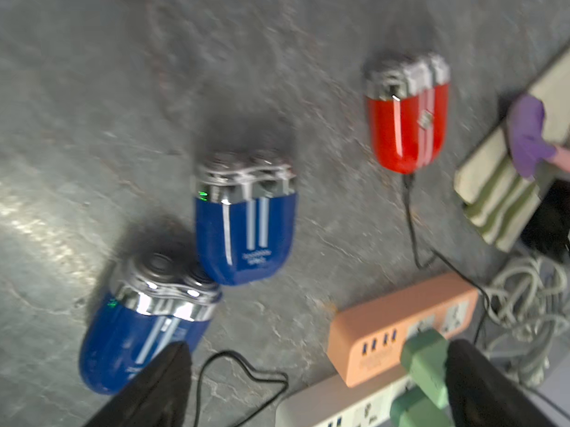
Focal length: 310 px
the red shaver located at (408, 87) forward separation from the fingertips along the gripper's axis (cm): 12.5
vertical error from the gripper axis to the red shaver, wrist view (cm; count down as positive): -5.1
the orange power strip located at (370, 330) distance along gripper axis (cm): 11.2
